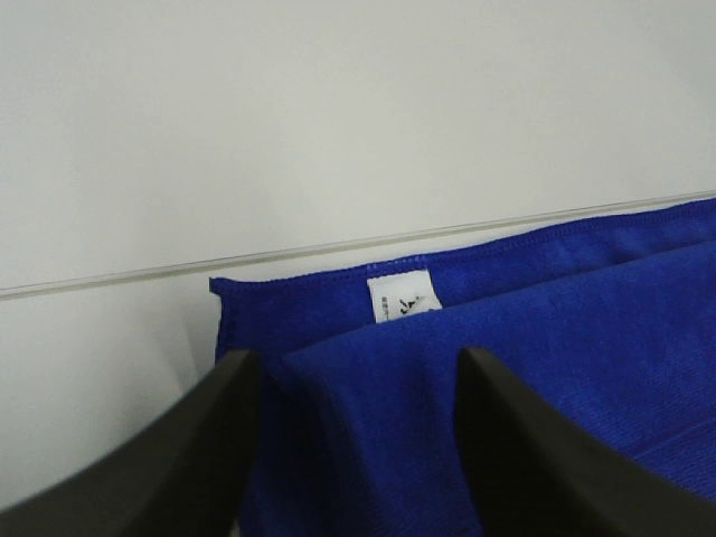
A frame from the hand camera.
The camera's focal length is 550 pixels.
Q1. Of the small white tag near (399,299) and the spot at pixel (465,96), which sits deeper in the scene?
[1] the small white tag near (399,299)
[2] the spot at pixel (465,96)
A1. 2

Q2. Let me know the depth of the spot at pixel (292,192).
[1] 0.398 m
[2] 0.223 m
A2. 2

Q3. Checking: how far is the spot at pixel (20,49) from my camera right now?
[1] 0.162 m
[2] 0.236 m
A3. 2

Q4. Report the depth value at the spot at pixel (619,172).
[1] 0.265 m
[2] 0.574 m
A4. 1

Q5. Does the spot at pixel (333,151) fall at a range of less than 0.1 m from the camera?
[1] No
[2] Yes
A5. 1

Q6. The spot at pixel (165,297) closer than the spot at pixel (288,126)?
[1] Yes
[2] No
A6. 1

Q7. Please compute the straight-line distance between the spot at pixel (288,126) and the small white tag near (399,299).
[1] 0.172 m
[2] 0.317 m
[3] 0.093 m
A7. 3

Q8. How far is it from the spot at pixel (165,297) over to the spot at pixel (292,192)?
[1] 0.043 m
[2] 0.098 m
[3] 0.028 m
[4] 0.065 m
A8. 4

